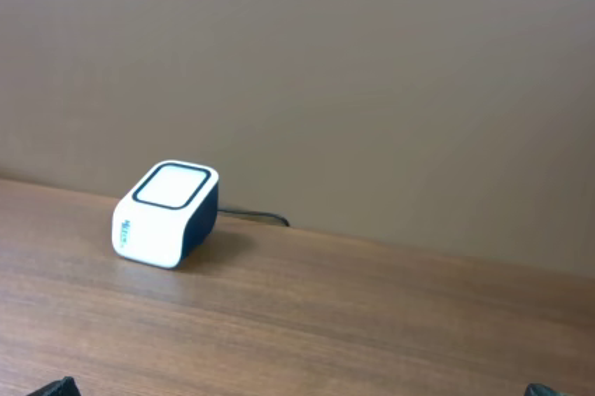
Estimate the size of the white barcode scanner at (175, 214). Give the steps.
Actual span ~ 10.9 cm
Edges: (121, 200), (213, 224)
Apparent span = sqrt((213 - 121)**2 + (224 - 200)**2) = 95 px
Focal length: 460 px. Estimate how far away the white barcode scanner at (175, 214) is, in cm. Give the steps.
Distance from the camera = focal length * actual span / apparent span = 460 * 10.9 / 95 = 52.8 cm
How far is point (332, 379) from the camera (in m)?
0.374
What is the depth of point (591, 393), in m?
0.390
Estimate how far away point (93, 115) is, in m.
0.642
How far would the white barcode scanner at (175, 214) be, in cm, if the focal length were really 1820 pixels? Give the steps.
Distance from the camera = focal length * actual span / apparent span = 1820 * 10.9 / 95 = 208.8 cm
